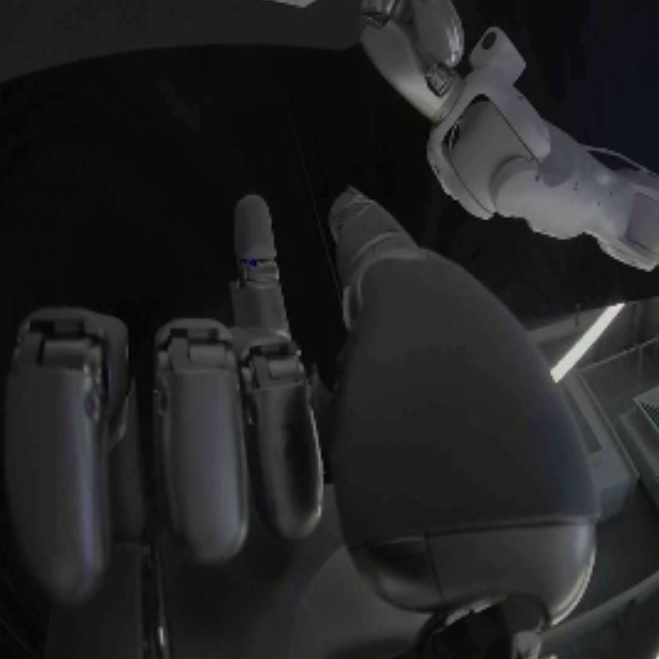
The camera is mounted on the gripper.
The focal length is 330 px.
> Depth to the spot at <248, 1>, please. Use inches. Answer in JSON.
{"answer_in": 12.2}
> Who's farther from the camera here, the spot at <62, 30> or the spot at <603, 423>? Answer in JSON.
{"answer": "spot at <603, 423>"}
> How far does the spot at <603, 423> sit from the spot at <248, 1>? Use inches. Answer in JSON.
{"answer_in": 104.2}
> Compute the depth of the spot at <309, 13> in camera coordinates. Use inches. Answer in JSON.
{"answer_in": 16.5}
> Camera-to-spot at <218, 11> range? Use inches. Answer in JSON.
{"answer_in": 12.0}
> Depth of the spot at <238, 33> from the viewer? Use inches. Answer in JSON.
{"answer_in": 15.3}
